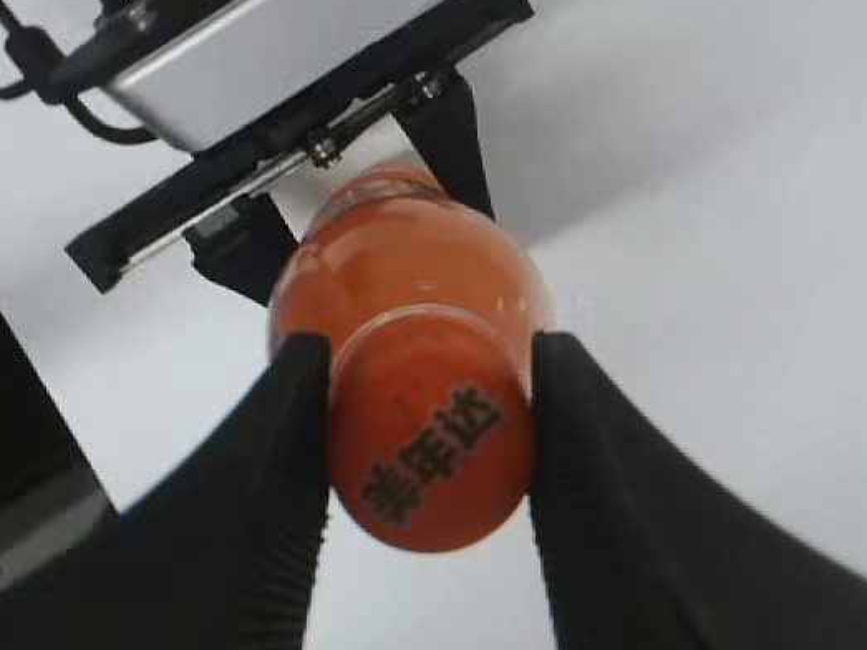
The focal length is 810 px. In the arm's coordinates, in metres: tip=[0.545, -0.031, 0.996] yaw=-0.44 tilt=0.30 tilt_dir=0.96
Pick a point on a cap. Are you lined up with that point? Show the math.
Cap: at (431, 448)
Going straight down, the gripper lands at: (433, 397)
Offset right in the image ~ -0.001 m
Offset up in the image ~ -0.002 m
Image right, in the arm's axes = (cos(yaw), sin(yaw)) = (cos(-0.44), sin(-0.44)) = (0.905, -0.426)
Image up, in the arm's axes = (-sin(yaw), cos(yaw)) = (0.426, 0.905)
Move = offset right * image right + offset up * image up = -0.001 * (0.905, -0.426) + (-0.002) * (0.426, 0.905) = (-0.002, -0.001) m
Goal = tip + move = (0.545, -0.031) + (-0.002, -0.001) = (0.543, -0.032) m
Distance to move = sqrt((-0.002)**2 + (-0.001)**2) = 0.002 m
Lined up (within 0.02 m)? 0.002 < 0.02, so yes
